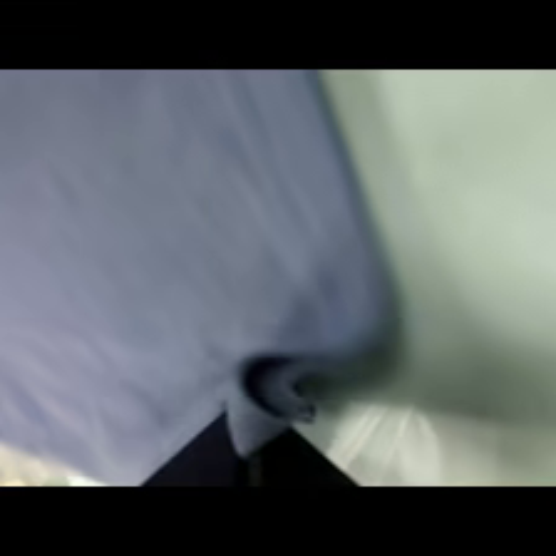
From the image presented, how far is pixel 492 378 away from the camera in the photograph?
5.18 inches

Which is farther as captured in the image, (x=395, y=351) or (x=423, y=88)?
(x=395, y=351)

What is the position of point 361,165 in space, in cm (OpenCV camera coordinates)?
(2.6, -3.1, 12.1)

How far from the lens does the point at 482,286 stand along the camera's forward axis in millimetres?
118

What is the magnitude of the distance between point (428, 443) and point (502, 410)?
0.026m

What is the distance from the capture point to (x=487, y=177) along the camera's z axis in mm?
105

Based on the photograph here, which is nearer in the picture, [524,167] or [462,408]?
[524,167]

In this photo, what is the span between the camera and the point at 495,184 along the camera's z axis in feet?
0.344

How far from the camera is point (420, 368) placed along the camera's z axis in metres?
0.143

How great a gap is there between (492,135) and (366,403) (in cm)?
8.4

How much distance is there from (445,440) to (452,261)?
0.056 meters

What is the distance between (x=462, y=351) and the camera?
0.132 metres

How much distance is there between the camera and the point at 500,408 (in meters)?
0.135

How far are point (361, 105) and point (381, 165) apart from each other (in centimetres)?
1.3

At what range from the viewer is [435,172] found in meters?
0.110

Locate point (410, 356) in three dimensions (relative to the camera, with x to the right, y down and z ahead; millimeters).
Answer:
(43, 12, 143)

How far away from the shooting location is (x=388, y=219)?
0.125 metres

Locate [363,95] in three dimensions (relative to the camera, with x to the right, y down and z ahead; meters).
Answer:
(0.024, -0.042, 0.112)

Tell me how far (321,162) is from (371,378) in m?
0.061

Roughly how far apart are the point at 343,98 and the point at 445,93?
22mm
